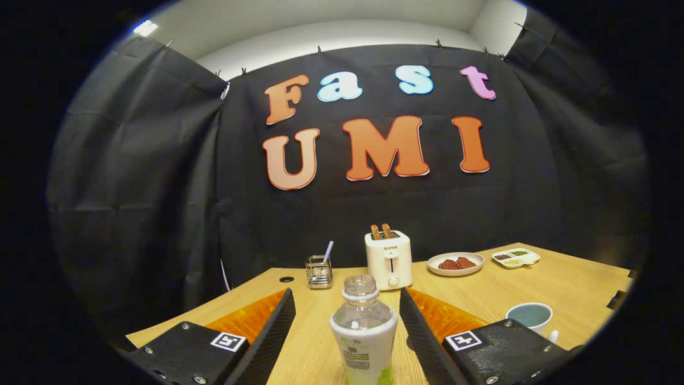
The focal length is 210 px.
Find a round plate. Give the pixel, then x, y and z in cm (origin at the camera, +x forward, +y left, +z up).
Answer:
[455,264], at (50.6, -32.8, -23.3)

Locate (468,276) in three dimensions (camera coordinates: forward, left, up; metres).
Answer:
(0.426, -0.326, -0.244)

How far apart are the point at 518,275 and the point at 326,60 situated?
139.2 centimetres

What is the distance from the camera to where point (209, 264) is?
76.7 cm

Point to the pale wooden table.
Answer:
(560,285)

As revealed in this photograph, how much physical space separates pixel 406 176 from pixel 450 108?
1.497 ft

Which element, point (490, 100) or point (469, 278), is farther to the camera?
point (490, 100)

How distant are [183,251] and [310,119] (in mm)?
894

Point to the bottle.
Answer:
(363, 336)

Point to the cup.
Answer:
(529, 317)

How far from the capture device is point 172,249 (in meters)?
0.64

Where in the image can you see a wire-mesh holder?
[318, 271]

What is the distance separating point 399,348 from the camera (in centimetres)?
20.8

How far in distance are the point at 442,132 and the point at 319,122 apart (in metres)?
0.54

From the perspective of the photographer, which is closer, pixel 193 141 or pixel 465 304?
pixel 465 304

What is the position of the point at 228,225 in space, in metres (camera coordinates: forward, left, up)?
(0.894, 0.551, -0.173)

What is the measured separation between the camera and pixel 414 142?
804 mm

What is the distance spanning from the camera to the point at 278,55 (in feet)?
3.66

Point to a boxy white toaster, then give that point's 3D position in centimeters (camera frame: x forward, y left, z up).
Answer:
[388,260], at (46.2, -11.1, -18.4)

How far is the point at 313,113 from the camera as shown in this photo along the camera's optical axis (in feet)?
2.97

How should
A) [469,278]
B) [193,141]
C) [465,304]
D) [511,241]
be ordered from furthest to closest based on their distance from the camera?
[193,141]
[511,241]
[469,278]
[465,304]

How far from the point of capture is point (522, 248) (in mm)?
527

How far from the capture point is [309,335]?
0.892 feet
